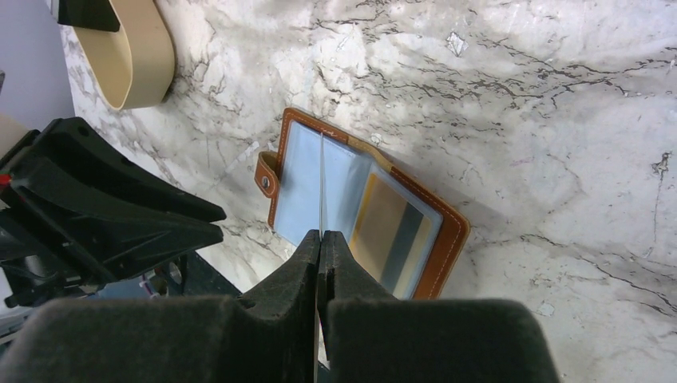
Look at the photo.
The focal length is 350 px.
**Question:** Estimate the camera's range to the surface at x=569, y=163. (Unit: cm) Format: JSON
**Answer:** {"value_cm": 15.2}

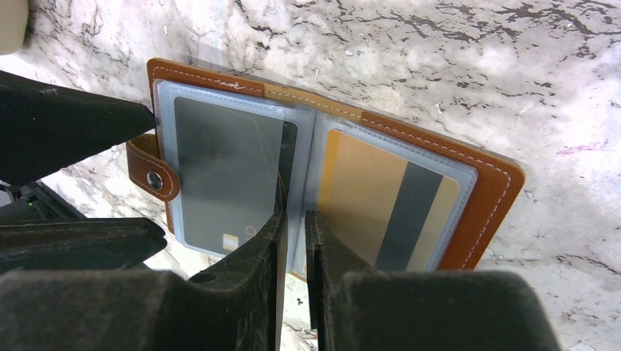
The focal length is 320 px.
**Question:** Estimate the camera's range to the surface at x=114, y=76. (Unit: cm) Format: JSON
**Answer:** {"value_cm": 20.1}

